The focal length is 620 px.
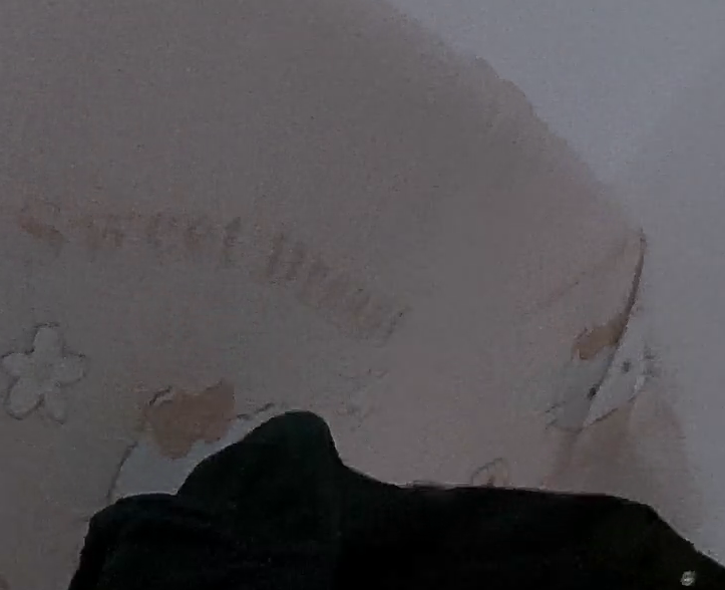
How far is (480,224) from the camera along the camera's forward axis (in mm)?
547

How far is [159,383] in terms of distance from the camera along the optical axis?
353 mm

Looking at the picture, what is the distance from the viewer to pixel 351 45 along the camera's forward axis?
0.397 metres

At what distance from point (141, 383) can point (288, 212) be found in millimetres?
142

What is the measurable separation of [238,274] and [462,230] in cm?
23.1

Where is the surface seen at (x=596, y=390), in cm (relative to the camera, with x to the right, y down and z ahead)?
(30.3, 10.9, 74.3)

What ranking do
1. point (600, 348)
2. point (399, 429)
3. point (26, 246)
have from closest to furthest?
point (26, 246), point (399, 429), point (600, 348)

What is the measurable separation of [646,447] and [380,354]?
421 mm

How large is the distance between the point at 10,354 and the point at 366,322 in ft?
0.897

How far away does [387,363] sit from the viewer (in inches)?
20.34

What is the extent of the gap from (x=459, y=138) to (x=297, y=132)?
6.74 inches

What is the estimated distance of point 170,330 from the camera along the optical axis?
350 millimetres

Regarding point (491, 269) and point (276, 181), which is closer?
point (276, 181)

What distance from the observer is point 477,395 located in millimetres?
632

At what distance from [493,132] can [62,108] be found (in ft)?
1.217

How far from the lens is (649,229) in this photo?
776 millimetres

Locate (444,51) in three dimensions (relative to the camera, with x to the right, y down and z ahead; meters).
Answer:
(0.073, -0.190, 0.460)

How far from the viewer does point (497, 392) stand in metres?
0.658

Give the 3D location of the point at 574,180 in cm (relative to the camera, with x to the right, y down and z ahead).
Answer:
(23.3, -12.6, 63.6)

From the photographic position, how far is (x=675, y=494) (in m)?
0.669

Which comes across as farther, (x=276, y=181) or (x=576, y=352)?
(x=576, y=352)

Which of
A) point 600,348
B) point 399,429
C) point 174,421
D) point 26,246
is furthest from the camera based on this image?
point 600,348
